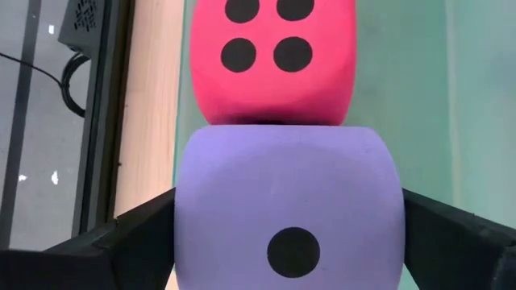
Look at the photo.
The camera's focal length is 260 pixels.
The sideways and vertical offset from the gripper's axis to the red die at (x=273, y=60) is 0.5 cm to the left and 5.3 cm up.
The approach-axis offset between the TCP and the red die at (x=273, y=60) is 1.8 cm.
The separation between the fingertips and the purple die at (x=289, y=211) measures 3.4 cm.
